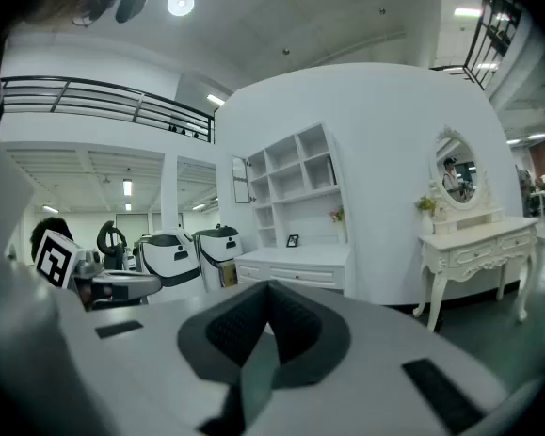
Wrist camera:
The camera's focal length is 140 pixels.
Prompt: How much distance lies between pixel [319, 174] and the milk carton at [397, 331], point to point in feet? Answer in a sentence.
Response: I can't answer that: there isn't a milk carton in the photo.

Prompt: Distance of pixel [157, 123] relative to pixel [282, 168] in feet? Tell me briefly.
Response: Looks like 8.6 feet.

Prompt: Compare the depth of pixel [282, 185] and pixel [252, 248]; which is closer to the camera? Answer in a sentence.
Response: The closer one is pixel [282, 185].

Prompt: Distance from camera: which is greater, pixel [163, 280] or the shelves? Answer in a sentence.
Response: That would be the shelves.

